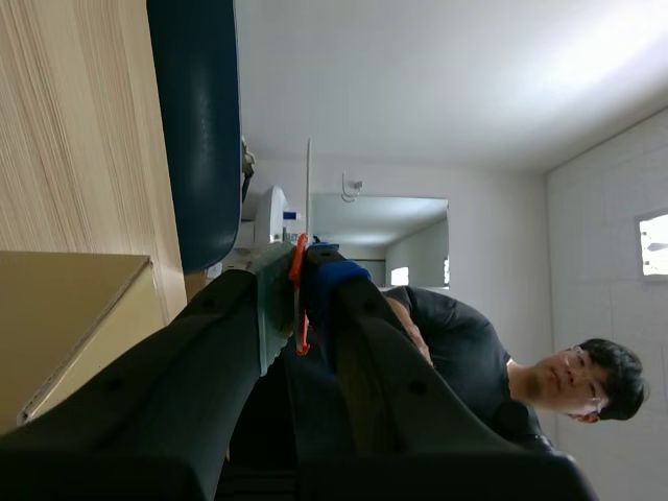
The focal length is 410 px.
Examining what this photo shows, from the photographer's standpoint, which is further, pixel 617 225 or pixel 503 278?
pixel 503 278

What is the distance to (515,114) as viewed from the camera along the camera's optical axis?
196.5 cm

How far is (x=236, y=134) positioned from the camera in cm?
60.1

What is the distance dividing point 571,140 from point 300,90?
1490 millimetres

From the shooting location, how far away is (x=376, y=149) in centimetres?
249.2

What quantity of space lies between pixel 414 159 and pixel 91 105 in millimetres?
2423

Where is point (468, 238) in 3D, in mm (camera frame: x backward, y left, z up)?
(-2677, -836, 62)

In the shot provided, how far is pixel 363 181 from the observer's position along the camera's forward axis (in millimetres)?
2721

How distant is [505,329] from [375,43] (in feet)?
6.337

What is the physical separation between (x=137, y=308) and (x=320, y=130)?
86.66 inches

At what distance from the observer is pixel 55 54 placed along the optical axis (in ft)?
0.924

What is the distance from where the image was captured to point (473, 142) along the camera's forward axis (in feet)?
7.604

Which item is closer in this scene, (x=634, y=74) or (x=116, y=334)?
(x=116, y=334)

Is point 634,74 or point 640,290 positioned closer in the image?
point 634,74

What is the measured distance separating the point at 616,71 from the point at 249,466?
6.121ft

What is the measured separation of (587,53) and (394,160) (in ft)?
4.203

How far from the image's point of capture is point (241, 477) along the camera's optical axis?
79.5cm

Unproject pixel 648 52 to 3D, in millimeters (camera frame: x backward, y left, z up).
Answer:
(-1467, -1122, 711)

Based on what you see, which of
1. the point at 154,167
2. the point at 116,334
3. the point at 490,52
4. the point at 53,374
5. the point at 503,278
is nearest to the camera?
the point at 53,374

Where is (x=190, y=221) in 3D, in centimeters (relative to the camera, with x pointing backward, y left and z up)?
(-58.2, 21.4, 3.7)

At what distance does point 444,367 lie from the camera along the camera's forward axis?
97.2 centimetres

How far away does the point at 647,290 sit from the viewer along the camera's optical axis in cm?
188.3

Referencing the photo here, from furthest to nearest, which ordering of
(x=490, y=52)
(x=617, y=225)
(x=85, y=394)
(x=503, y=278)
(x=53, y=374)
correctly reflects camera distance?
(x=503, y=278), (x=617, y=225), (x=490, y=52), (x=53, y=374), (x=85, y=394)
